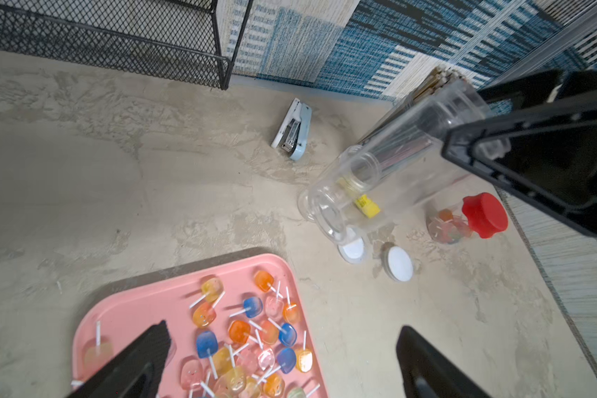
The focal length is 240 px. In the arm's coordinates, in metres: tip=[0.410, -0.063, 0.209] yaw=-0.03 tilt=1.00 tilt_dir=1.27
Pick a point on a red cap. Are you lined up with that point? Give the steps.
Red cap: pixel (483, 208)
Spot straight below the gripper: (214, 336)
Error right in the picture ~ 0.392 m
Error up in the picture ~ 0.173 m
Picture right, in the arm's axes = (cos(yaw), sin(yaw)) = (cos(-0.03), sin(-0.03)) = (1.000, -0.030)
Picture up, in the arm's axes = (-sin(yaw), cos(yaw)) = (0.030, 1.000)
Move = error right * picture right + error up * picture up = 0.392 * (1.000, -0.030) + 0.173 * (0.030, 1.000) = (0.397, 0.161) m
Target = tip + move = (0.410, -0.063) + (0.397, 0.161) = (0.807, 0.098) m
Length of the move = sqrt(0.397**2 + 0.161**2) = 0.428 m
Lined up (within 0.02 m)? 0.428 >= 0.02, so no
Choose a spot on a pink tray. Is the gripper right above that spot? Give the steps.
Pink tray: pixel (129, 311)
Spot straight below the gripper: (214, 336)
Error right in the picture ~ -0.082 m
Error up in the picture ~ 0.021 m
Picture right, in the arm's axes = (cos(yaw), sin(yaw)) = (cos(-0.03), sin(-0.03)) = (1.000, -0.030)
Picture up, in the arm's axes = (-sin(yaw), cos(yaw)) = (0.030, 1.000)
Move = error right * picture right + error up * picture up = -0.082 * (1.000, -0.030) + 0.021 * (0.030, 1.000) = (-0.081, 0.023) m
Target = tip + move = (0.410, -0.063) + (-0.081, 0.023) = (0.329, -0.040) m
Length of the move = sqrt((-0.081)**2 + 0.023**2) = 0.084 m
Lined up (within 0.02 m)? 0.084 >= 0.02, so no
